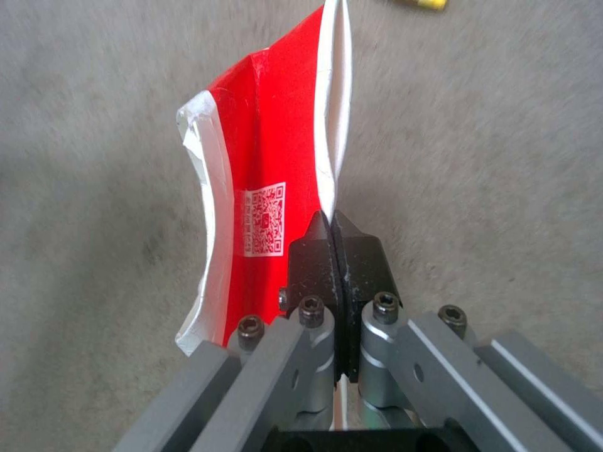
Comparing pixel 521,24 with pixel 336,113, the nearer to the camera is pixel 336,113.
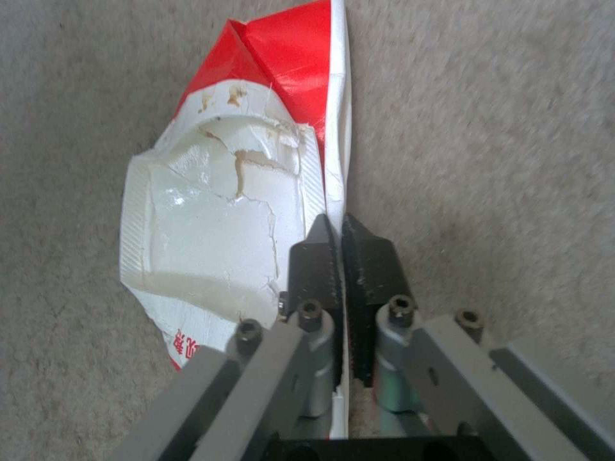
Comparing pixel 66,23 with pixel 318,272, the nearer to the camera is pixel 318,272.
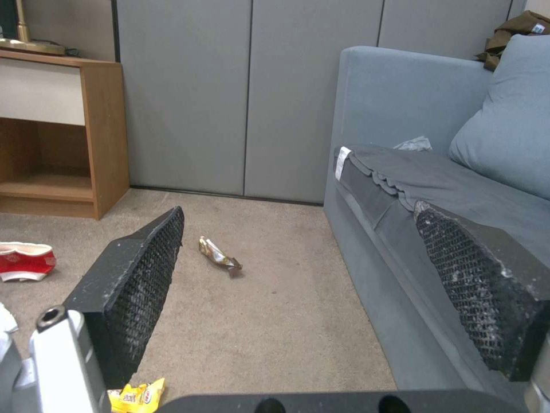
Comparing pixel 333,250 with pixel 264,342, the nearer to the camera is pixel 264,342.
